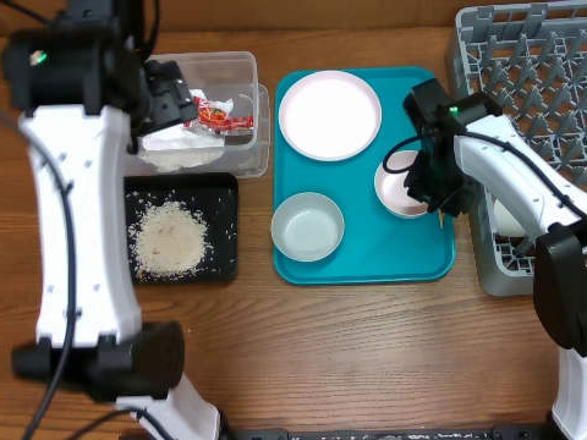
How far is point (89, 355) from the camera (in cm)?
46.5
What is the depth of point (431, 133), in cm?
64.6
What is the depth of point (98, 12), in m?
0.457
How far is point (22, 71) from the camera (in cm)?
39.9
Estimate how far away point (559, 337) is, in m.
0.536
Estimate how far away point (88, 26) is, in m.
0.409
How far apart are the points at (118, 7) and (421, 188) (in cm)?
46.7
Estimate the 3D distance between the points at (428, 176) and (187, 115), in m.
0.334
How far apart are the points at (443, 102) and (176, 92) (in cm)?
32.5
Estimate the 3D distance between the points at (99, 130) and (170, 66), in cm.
23.9
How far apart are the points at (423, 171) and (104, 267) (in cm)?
50.6
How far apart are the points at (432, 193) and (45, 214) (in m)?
0.521
